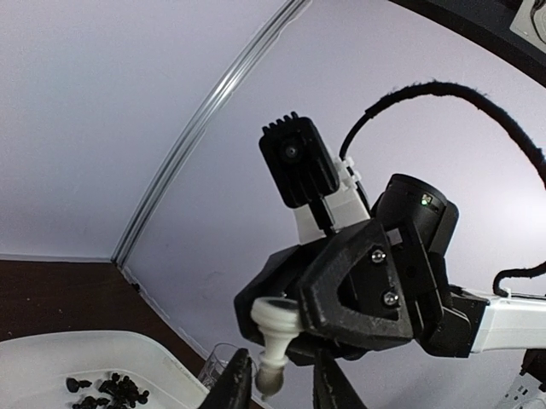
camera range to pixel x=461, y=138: 48.9cm
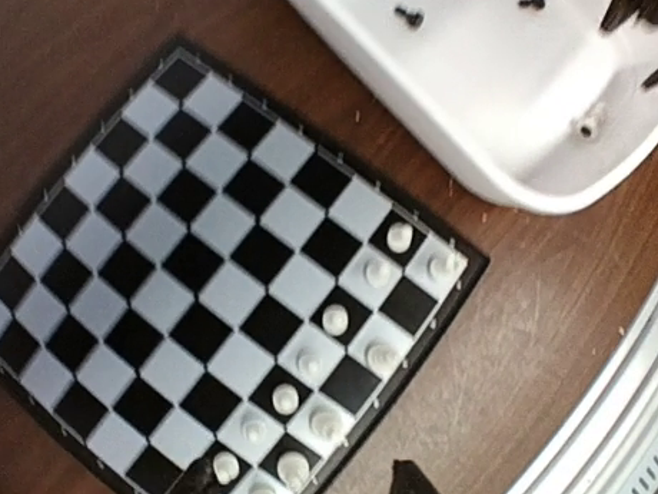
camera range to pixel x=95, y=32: 33.7cm
